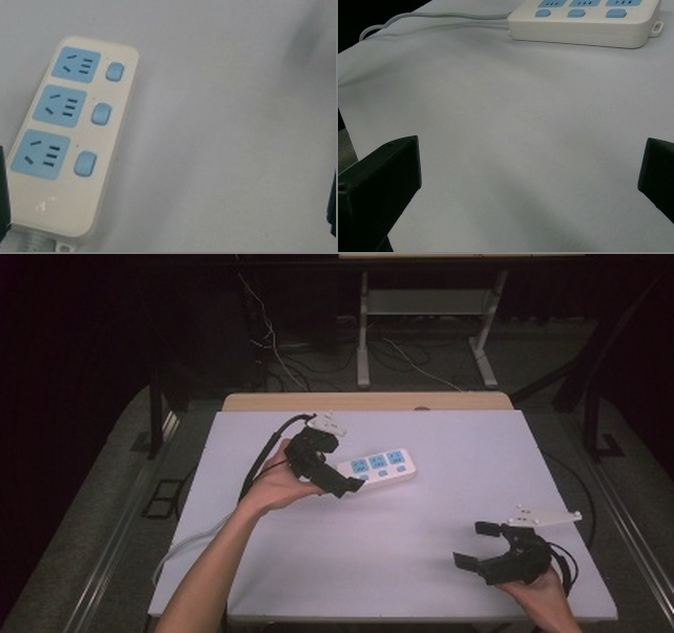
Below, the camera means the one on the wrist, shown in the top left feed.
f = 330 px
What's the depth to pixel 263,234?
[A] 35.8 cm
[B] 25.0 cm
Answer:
[B]
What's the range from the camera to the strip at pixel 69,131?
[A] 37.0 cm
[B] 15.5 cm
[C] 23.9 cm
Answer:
[C]
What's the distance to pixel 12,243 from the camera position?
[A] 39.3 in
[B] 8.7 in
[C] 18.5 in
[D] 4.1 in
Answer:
[B]
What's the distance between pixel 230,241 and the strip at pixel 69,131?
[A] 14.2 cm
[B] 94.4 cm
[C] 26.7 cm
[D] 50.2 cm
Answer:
[A]
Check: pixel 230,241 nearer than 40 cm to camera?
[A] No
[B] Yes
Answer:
[B]
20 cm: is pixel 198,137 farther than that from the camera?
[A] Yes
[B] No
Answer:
[A]
